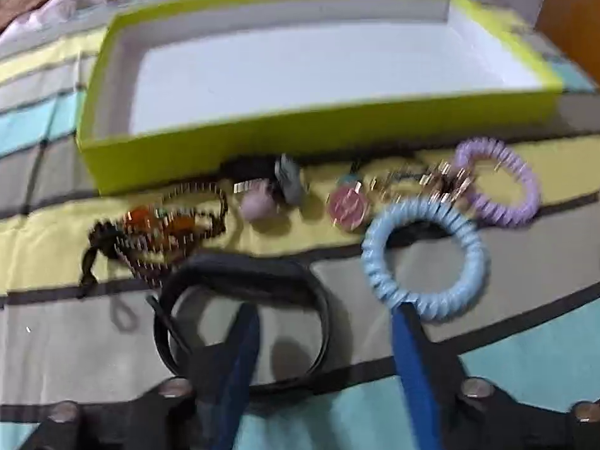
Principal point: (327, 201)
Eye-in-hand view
Relative to the camera, what is the 3D location of the round pink charm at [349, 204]? Give three values in metres along the axes x right, y down, z forward.
=> (0.011, -0.004, 0.166)
